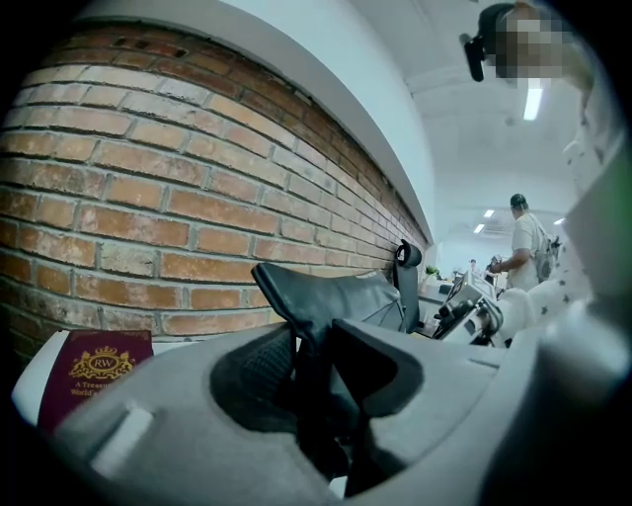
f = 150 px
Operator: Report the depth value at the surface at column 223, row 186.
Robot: I'd estimate 25.8 cm.
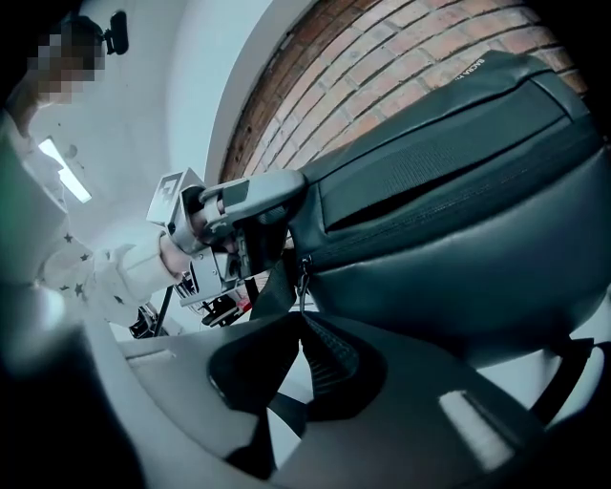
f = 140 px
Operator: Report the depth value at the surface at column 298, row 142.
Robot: I'd estimate 40.2 cm.
